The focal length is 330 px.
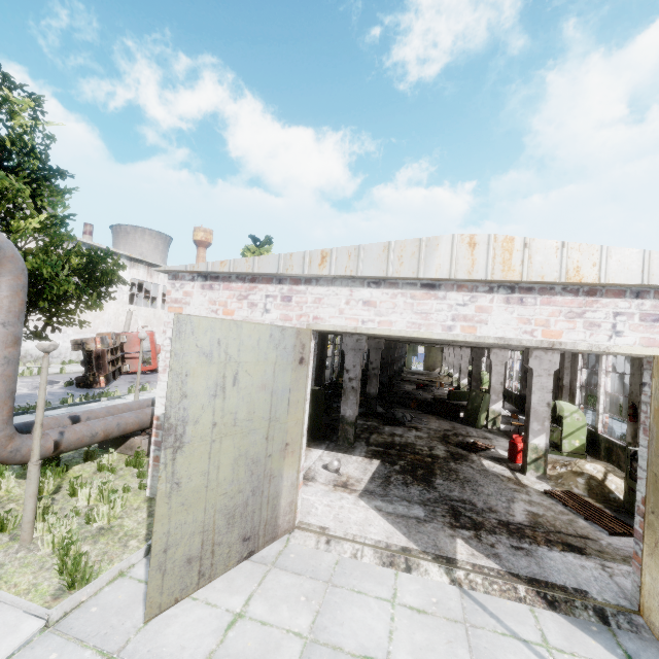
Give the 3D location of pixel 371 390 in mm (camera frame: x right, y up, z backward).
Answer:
(2215, -3254, -17500)

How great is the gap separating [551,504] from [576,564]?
105 inches

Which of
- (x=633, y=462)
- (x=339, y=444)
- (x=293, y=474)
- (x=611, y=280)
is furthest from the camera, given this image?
(x=339, y=444)

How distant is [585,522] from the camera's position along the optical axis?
7.57 m

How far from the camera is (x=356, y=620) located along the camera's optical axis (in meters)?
4.51

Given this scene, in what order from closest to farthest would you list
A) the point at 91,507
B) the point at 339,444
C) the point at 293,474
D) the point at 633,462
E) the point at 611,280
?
the point at 611,280 < the point at 293,474 < the point at 91,507 < the point at 633,462 < the point at 339,444

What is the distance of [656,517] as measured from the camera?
15.3ft

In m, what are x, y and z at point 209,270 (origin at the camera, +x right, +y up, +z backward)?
(-2.50, 1.24, -6.88)

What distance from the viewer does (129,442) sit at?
9.45m

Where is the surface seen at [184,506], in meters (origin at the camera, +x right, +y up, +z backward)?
(-1.94, -2.37, -4.41)

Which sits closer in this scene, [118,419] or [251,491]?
[251,491]

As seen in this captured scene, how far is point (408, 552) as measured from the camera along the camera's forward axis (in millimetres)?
5930

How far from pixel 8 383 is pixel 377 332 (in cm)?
697

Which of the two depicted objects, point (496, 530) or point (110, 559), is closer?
point (110, 559)

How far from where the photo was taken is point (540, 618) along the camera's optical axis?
4.82 m

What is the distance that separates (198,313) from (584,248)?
7.18 metres

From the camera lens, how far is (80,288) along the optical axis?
26.2ft

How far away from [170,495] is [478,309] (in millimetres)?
5446

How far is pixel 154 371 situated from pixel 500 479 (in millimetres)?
25043

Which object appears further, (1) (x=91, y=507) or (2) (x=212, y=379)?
(1) (x=91, y=507)

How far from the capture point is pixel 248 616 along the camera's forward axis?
4.43 m

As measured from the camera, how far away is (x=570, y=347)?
529 cm

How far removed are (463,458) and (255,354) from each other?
9.27m
